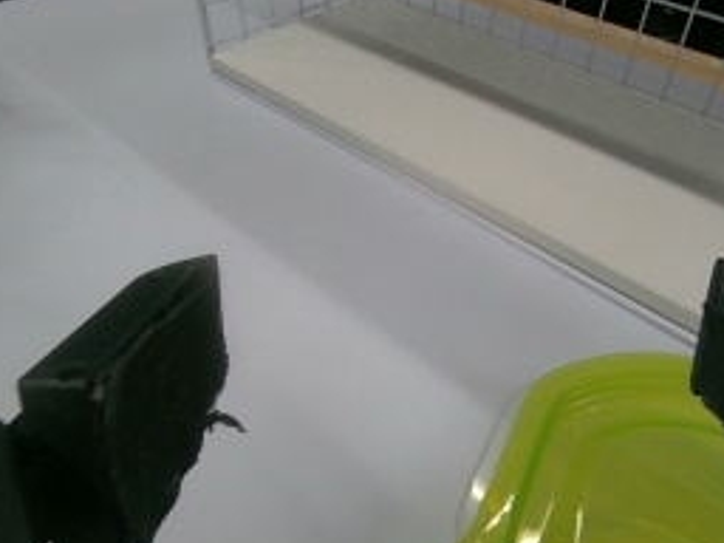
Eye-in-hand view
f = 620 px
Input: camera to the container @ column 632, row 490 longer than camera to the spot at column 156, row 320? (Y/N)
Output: Y
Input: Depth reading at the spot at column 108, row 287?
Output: 26.8 cm
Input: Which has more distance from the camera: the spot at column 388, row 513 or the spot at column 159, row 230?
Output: the spot at column 159, row 230
